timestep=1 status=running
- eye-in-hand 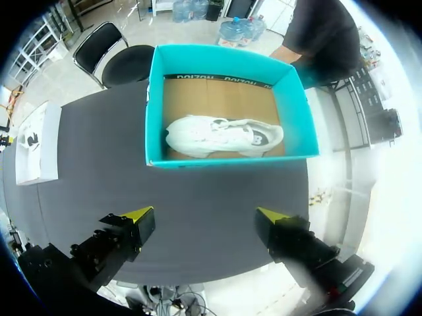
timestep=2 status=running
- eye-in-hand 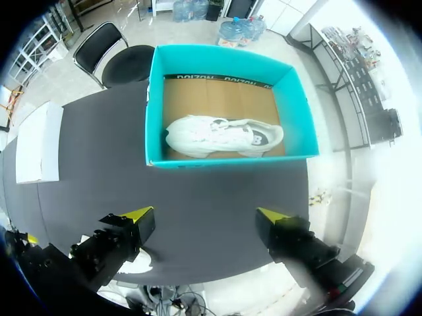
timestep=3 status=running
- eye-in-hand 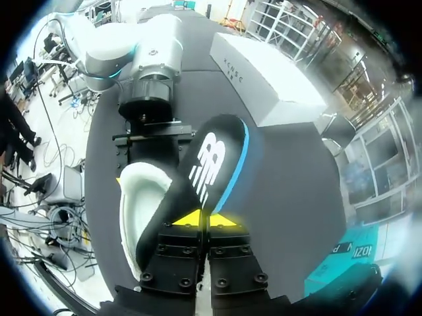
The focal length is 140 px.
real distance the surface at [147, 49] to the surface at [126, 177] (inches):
8
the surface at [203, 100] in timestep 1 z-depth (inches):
15
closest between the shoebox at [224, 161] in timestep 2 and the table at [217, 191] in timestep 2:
shoebox
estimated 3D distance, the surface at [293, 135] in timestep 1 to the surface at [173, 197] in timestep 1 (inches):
16
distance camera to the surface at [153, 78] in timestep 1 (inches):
9
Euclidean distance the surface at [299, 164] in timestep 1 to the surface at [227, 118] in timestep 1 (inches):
13
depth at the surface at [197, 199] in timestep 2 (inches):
15
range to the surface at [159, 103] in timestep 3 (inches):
6
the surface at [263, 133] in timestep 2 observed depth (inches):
14
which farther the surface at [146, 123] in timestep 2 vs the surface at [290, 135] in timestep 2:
surface at [290, 135] in timestep 2
